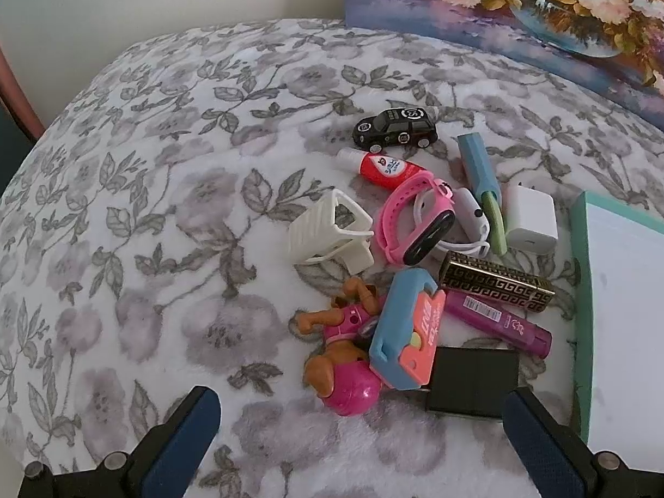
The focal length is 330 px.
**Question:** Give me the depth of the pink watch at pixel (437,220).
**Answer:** 19.9 cm

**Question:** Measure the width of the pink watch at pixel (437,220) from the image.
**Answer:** 6.2 cm

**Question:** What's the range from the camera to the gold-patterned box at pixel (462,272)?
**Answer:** 20.3 cm

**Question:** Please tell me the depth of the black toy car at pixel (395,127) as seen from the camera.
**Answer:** 25.5 cm

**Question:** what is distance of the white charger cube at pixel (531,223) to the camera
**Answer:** 21.3 cm

